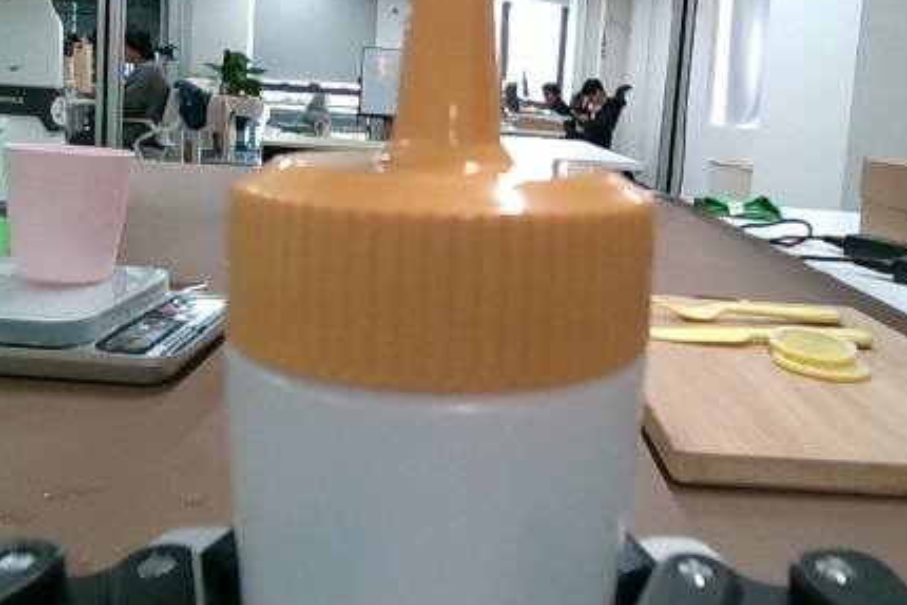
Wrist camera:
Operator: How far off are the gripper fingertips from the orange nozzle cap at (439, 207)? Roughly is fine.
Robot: 4 inches.
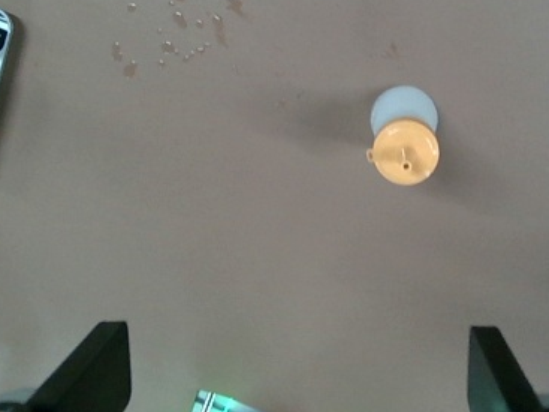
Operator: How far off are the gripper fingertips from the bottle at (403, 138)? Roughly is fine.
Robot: 12 inches.
